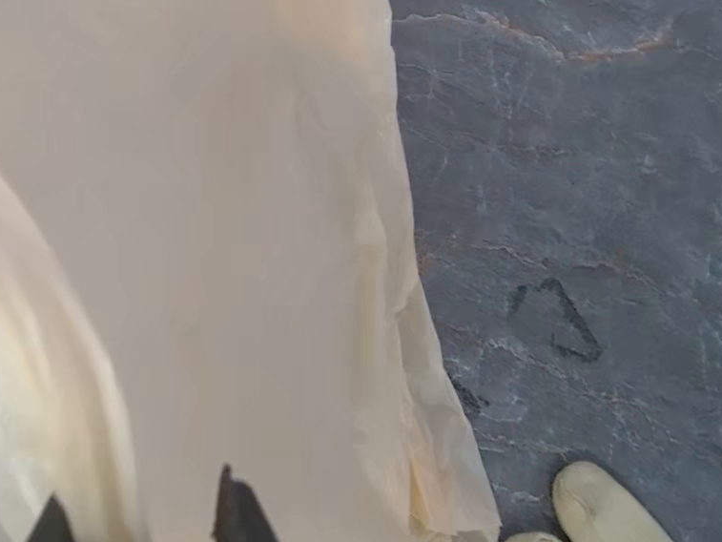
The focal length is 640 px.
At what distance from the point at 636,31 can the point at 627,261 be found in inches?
5.32

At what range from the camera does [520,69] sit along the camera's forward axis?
0.41 meters

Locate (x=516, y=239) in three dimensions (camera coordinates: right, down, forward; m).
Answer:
(0.075, -0.019, 0.385)

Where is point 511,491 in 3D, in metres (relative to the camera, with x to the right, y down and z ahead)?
(0.062, 0.093, 0.360)

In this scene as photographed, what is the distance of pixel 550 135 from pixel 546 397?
0.13m

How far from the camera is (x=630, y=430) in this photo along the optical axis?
389 millimetres

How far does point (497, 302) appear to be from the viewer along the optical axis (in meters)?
0.38

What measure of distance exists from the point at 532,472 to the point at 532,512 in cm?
1.6

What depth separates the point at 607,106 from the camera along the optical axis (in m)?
0.42

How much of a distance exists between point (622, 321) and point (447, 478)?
0.13 metres

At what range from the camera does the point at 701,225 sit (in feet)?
1.40

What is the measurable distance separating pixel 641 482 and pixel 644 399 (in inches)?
1.44

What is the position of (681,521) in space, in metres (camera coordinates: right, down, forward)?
(0.138, 0.104, 0.389)

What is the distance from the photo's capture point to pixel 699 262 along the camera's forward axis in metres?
0.42

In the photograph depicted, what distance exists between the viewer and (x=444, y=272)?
367mm

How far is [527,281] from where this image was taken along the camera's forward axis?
0.38 meters

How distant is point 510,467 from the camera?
362 millimetres
